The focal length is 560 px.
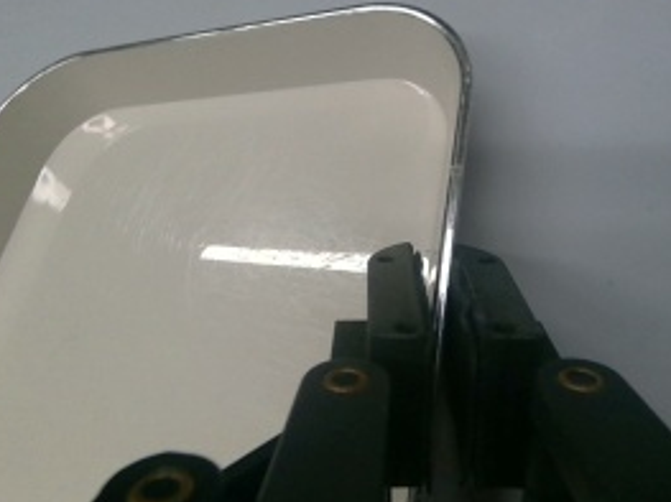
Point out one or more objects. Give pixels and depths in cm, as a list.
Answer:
- white dish [162, 335]: 13.0 cm

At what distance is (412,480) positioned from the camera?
0.246ft

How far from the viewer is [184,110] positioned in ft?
0.576

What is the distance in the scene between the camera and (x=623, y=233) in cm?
10.6

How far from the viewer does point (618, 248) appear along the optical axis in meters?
0.105

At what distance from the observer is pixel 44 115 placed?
0.187 meters

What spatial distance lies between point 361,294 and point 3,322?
4.70 inches

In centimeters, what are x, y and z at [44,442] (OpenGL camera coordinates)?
(-6.5, -4.3, -13.1)

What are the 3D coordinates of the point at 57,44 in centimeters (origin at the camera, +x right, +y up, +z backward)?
(-10.7, 8.0, -22.5)

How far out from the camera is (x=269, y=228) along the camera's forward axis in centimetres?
13.1

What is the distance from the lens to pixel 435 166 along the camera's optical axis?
115mm

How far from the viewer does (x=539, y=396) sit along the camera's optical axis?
0.065 metres

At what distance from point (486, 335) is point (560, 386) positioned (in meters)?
0.011

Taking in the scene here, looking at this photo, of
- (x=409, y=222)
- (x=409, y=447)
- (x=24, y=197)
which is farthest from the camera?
(x=24, y=197)

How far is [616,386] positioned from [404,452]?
0.029 m

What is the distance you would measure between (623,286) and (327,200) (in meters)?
0.065

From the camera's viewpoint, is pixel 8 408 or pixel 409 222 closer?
pixel 409 222

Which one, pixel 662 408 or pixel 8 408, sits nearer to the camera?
pixel 662 408
